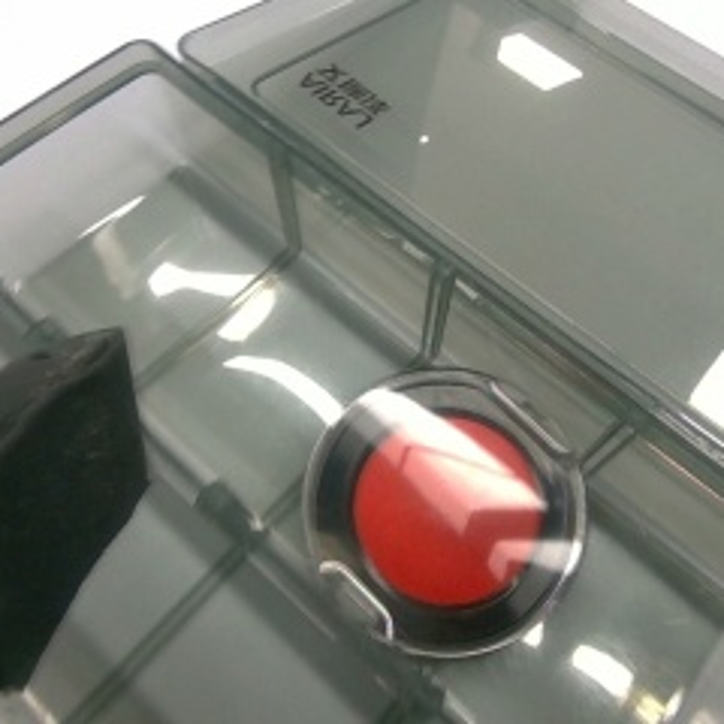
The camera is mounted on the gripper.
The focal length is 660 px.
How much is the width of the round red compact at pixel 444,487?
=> Just about 6.5 cm.
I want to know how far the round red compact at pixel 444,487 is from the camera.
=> Maybe 15.2 cm.
